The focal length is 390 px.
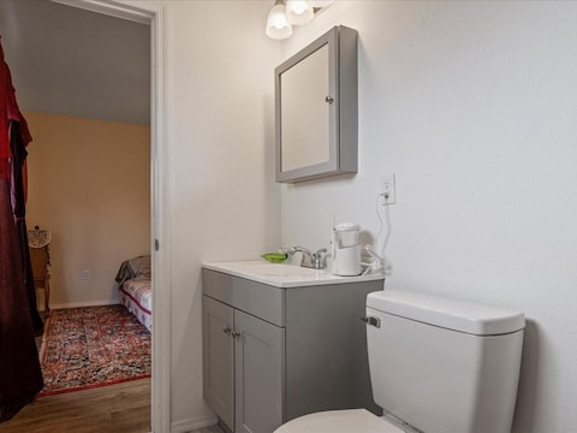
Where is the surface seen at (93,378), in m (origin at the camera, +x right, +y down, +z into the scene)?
(-1.25, 1.03, 2.39)

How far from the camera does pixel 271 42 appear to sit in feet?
7.04

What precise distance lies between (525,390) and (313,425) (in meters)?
0.58

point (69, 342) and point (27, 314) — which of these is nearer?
point (27, 314)

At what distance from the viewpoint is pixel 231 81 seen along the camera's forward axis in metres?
2.02

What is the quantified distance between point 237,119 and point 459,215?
4.04ft

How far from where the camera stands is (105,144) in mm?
4634

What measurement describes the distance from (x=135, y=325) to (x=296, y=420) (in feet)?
9.77

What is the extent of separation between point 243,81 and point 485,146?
4.25 feet

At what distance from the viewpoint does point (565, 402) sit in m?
1.02

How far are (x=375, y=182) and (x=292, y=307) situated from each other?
1.99 ft

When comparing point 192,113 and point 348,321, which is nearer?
point 348,321

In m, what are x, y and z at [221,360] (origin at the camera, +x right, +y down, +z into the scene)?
(-0.31, 0.65, 1.75)

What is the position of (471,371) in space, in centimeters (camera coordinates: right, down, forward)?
(45, 38, 99)

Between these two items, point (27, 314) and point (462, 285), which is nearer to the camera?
point (462, 285)

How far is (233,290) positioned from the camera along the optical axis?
1640 mm

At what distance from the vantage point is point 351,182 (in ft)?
5.56

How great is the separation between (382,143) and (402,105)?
0.16m

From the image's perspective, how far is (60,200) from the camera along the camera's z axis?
437 cm

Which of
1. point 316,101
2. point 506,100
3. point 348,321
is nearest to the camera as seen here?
point 506,100

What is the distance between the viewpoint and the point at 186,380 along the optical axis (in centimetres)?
189

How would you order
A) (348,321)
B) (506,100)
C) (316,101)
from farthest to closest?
(316,101) > (348,321) > (506,100)

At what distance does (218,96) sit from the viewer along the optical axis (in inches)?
78.0
